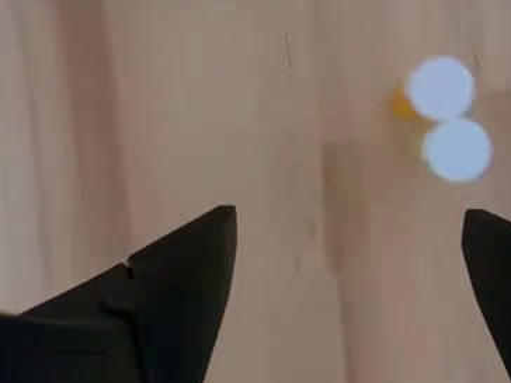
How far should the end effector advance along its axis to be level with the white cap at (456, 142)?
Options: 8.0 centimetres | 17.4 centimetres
8.0 centimetres
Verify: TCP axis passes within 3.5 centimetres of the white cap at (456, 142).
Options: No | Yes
No
